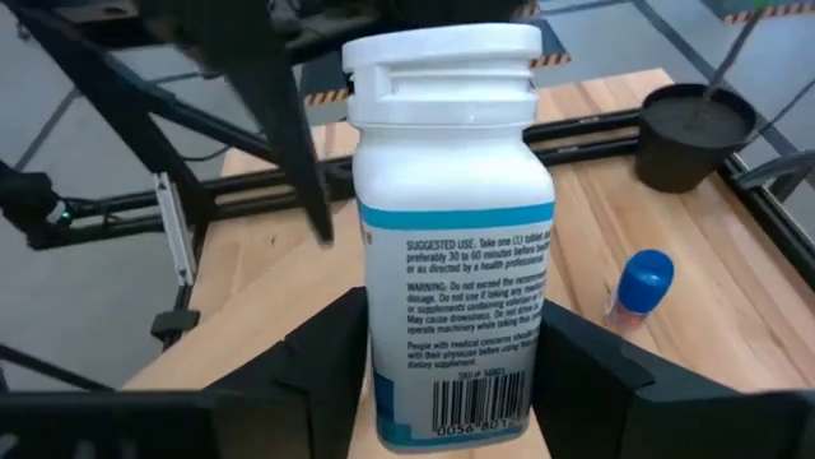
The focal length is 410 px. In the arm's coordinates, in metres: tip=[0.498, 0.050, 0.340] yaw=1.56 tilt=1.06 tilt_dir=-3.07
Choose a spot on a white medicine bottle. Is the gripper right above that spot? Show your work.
White medicine bottle: pixel (448, 218)
Going straight down, the gripper lands at: (444, 302)
Offset right in the image: about 0.004 m
Offset up in the image: about -0.007 m, ignoring height (the point only appears above the landing spot because of the viewpoint)
Image right, in the arm's axes = (cos(yaw), sin(yaw)) = (cos(1.56), sin(1.56)) = (0.011, 1.000)
Image up, in the arm's axes = (-sin(yaw), cos(yaw)) = (-1.000, 0.011)
Move = offset right * image right + offset up * image up = 0.004 * (0.011, 1.000) + (-0.007) * (-1.000, 0.011) = (0.007, 0.004) m
New position = tip + move = (0.498, 0.050) + (0.007, 0.004) = (0.505, 0.054) m
Distance to move = sqrt(0.007^2 + 0.004^2) = 0.008 m
Lined up (within 0.02 m)? 0.008 < 0.02, so yes
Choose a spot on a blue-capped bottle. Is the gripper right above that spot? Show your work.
Blue-capped bottle: pixel (642, 292)
Going straight down, the gripper lands at: (444, 302)
Offset right in the image: about 0.170 m
Offset up in the image: about 0.143 m
Image right, in the arm's axes = (cos(yaw), sin(yaw)) = (cos(1.56), sin(1.56)) = (0.011, 1.000)
Image up, in the arm's axes = (-sin(yaw), cos(yaw)) = (-1.000, 0.011)
Move = offset right * image right + offset up * image up = 0.170 * (0.011, 1.000) + 0.143 * (-1.000, 0.011) = (-0.141, 0.172) m
New position = tip + move = (0.498, 0.050) + (-0.141, 0.172) = (0.357, 0.222) m
Distance to move = sqrt((-0.141)^2 + 0.172^2) = 0.222 m
Lined up (within 0.02 m)? 0.222 >= 0.02, so no
